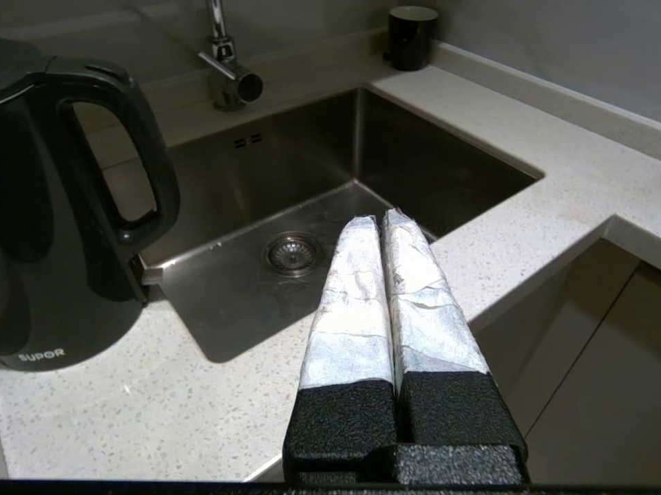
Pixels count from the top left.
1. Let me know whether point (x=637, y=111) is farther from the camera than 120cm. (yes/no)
no
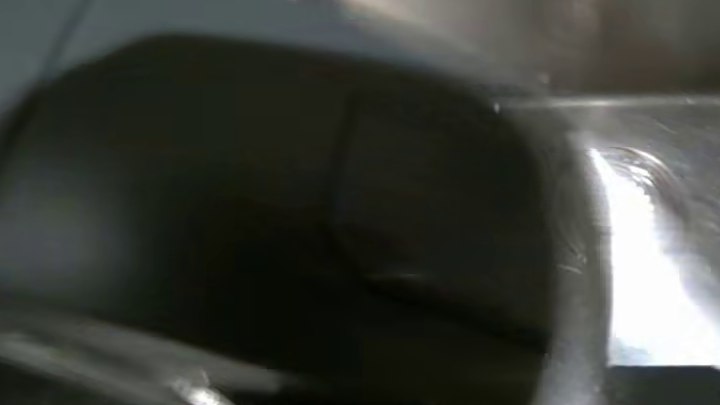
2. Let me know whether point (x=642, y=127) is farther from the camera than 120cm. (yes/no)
no
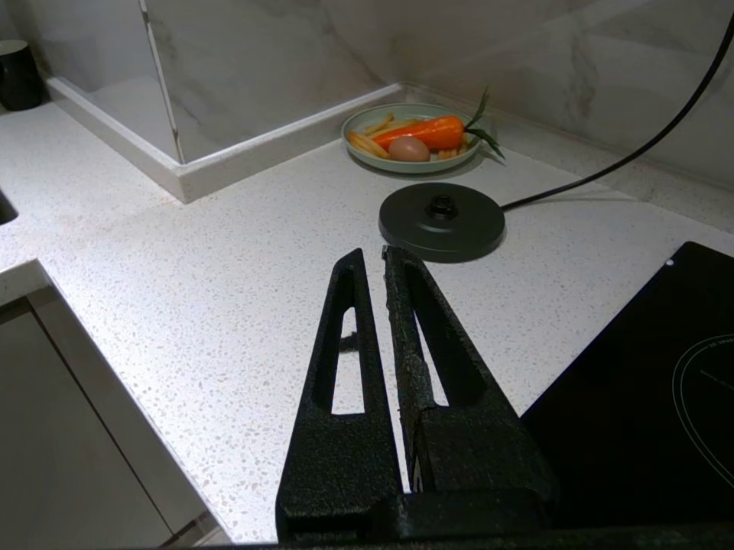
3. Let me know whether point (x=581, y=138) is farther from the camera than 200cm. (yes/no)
no
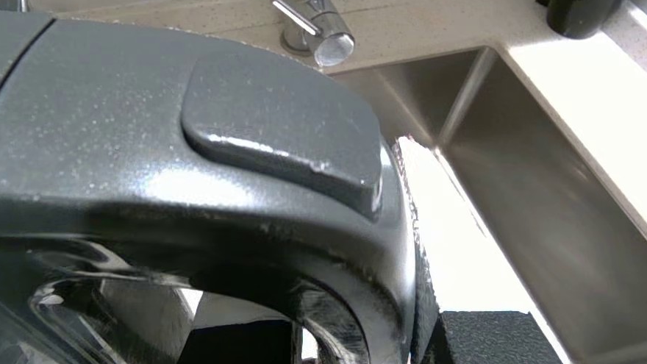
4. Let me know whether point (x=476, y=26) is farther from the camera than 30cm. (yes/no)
yes
